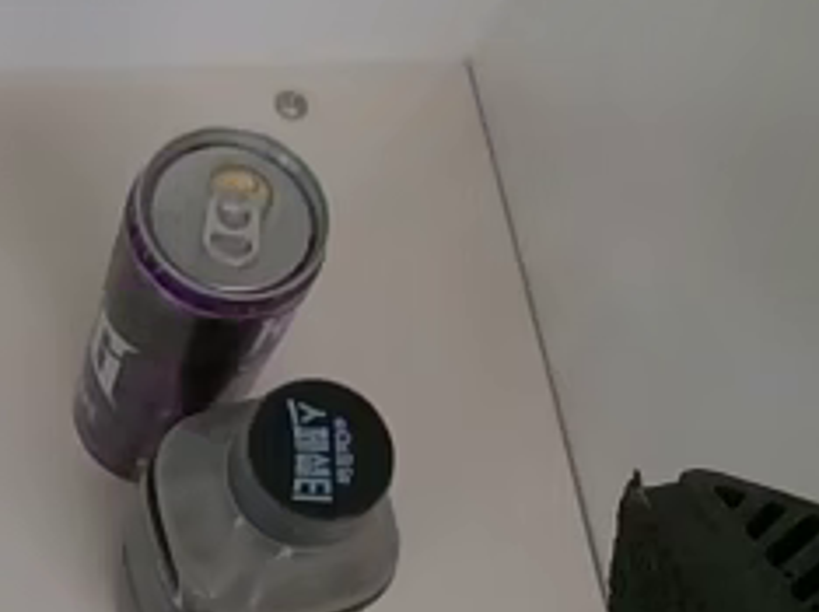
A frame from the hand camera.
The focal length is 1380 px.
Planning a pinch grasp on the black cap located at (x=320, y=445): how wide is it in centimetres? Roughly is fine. 4 cm
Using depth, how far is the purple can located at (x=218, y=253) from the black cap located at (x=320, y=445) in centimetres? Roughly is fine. 6 cm
